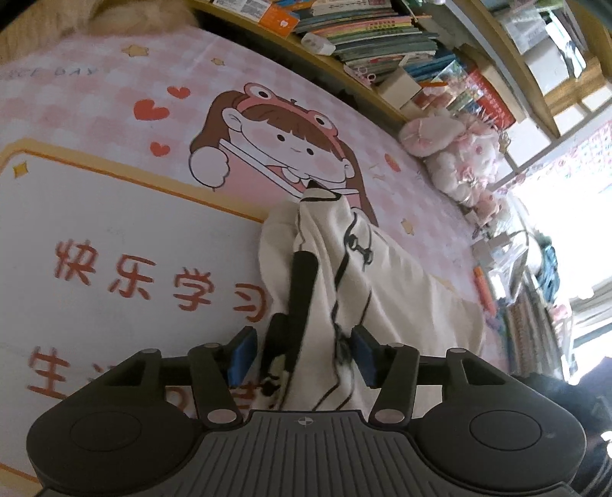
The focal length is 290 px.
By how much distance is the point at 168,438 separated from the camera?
48 millimetres

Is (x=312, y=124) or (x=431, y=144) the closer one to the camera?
(x=312, y=124)

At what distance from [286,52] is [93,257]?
462 mm

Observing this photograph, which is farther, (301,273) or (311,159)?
(311,159)

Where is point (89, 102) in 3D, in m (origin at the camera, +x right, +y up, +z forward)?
(-0.182, 0.136, 0.157)

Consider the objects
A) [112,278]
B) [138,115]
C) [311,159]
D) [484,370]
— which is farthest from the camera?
[311,159]

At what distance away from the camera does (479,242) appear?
499 millimetres

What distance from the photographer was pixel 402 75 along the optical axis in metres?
0.43

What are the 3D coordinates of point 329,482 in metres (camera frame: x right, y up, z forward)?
(0.004, -0.040, 0.041)

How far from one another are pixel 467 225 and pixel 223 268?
554mm

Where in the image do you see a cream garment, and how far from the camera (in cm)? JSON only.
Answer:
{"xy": [382, 275], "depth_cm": 19.0}

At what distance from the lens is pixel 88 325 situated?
0.368 feet

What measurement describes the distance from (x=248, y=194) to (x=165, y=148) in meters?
0.08

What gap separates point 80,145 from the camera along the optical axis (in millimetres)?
143

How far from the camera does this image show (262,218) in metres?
0.21

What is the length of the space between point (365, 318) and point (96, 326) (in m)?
0.15

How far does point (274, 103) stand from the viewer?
30.9 centimetres

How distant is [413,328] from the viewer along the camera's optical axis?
0.19 metres
